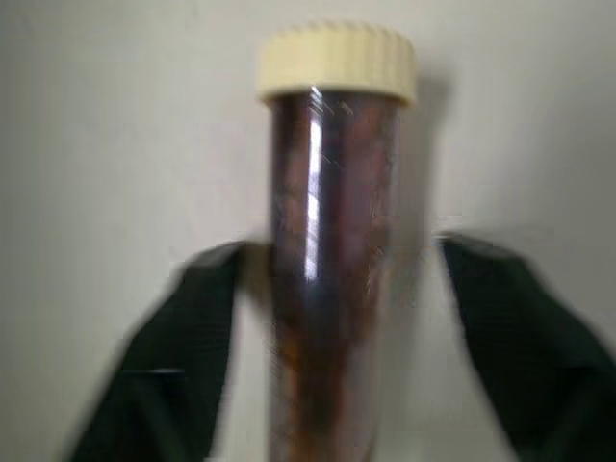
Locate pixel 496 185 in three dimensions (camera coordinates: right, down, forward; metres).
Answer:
(0.050, -0.012, 0.098)

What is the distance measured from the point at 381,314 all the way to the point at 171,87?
0.247 feet

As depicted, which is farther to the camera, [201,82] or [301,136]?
[201,82]

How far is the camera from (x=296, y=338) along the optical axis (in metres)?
0.08

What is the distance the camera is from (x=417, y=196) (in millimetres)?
98

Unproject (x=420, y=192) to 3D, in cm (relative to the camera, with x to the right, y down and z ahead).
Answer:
(3.0, -1.0, 9.8)

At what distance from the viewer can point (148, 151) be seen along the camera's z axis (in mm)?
97

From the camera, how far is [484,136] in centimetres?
9.7

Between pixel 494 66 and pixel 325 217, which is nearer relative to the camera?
pixel 325 217

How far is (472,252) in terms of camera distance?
0.08 meters

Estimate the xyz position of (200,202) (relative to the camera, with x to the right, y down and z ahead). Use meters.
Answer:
(-0.027, -0.007, 0.098)

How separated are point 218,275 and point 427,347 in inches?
2.15

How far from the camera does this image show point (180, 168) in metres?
0.10

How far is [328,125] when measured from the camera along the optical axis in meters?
0.07

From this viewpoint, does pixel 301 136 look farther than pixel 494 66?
No

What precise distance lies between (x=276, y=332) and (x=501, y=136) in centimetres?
7.4

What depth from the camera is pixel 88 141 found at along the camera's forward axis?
0.10m

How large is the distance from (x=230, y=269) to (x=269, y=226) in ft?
0.05

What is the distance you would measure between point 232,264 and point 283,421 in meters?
0.04

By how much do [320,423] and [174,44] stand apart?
96mm

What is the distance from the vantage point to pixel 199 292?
0.07 meters
